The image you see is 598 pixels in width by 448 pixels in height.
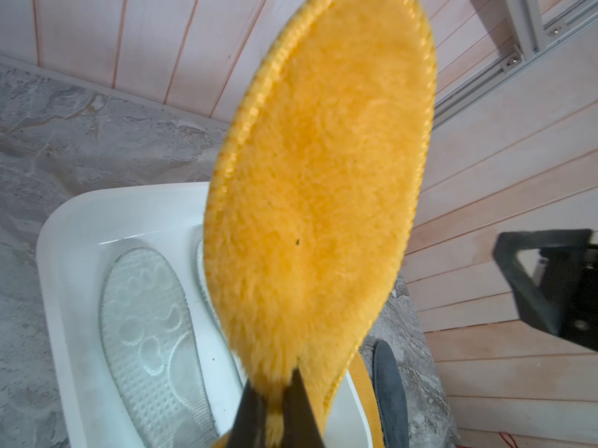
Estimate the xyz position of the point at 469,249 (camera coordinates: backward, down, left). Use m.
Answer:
(-0.596, 0.055, -0.378)

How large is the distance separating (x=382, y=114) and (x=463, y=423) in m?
0.76

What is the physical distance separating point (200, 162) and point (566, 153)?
0.64 meters

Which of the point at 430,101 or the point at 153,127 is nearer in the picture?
the point at 430,101

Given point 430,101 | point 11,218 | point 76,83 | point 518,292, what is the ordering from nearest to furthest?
point 430,101 < point 518,292 < point 11,218 < point 76,83

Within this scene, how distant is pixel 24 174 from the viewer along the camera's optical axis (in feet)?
0.73

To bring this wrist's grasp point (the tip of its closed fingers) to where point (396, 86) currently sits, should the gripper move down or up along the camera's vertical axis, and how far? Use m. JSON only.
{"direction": "up", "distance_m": 0.111}

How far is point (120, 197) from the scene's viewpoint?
0.692 feet

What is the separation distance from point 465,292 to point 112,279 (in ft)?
2.22

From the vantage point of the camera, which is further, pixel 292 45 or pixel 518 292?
pixel 518 292

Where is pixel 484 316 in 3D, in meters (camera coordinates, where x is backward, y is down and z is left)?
(-0.580, 0.190, -0.401)

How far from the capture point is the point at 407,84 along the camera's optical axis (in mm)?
123

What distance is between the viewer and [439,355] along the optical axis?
63.8 centimetres

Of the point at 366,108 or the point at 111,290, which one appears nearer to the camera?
the point at 366,108

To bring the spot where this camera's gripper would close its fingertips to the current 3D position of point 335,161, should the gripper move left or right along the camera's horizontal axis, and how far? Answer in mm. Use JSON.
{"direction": "right", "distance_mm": 23}

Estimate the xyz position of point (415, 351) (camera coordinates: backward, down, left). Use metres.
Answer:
(-0.543, 0.250, -0.241)

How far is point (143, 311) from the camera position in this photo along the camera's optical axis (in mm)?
232

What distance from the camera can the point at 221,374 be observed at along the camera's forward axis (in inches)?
10.41

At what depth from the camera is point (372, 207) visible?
13.4 centimetres

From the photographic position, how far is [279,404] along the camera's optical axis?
75mm

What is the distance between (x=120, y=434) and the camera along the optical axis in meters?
0.19

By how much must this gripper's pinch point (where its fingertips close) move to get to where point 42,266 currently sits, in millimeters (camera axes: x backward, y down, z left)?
(-64, -25, 169)

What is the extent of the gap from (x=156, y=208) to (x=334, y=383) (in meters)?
0.23

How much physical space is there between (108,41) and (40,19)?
2.38 inches

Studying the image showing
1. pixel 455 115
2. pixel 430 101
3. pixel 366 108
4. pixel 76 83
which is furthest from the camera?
pixel 455 115

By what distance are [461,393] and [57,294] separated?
77.4 cm

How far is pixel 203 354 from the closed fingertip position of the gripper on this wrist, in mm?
207
